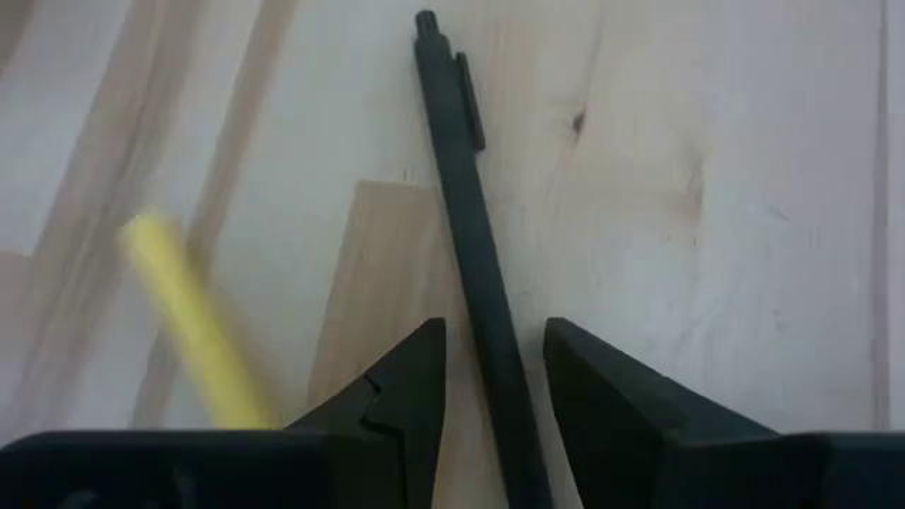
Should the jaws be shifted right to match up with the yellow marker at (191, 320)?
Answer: no
